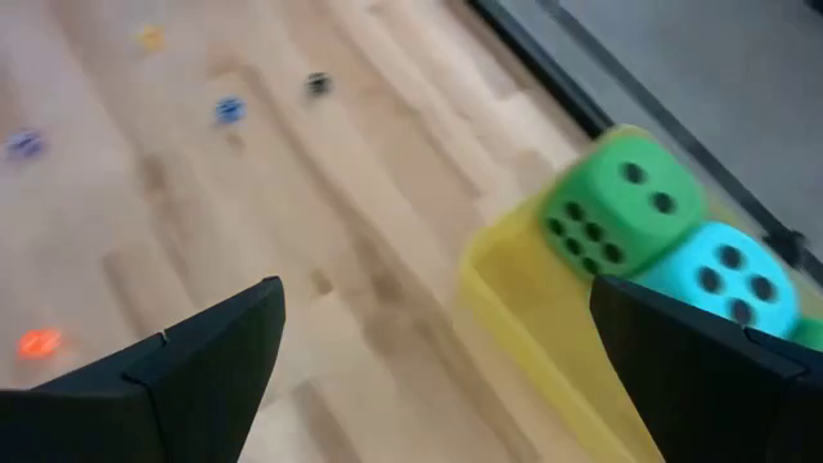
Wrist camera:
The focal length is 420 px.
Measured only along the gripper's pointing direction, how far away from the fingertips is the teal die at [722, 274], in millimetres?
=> 138 mm.
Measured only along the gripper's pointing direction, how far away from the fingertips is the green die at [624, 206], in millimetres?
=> 165 mm.
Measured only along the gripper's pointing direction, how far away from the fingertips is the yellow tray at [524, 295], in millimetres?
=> 192 mm.
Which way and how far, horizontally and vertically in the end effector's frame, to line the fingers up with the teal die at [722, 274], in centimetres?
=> Right by 18 cm and down by 6 cm.
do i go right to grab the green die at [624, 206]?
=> Yes.
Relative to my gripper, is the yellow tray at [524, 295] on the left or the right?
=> Right.
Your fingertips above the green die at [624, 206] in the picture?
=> No.
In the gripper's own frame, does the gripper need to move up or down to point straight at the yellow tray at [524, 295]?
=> Down.
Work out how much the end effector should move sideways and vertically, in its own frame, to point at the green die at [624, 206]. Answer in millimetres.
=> Right by 129 mm and down by 25 mm.
